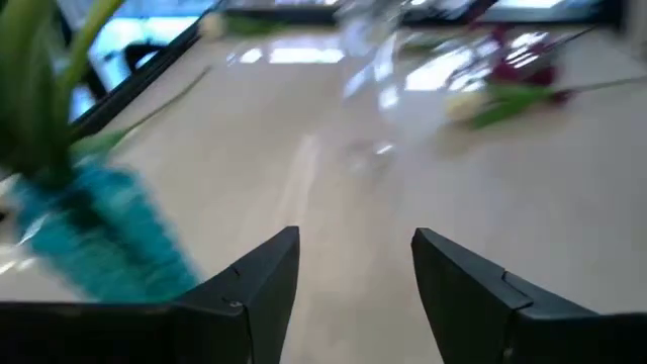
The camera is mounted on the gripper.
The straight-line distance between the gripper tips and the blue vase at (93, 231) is 12.1 centimeters.
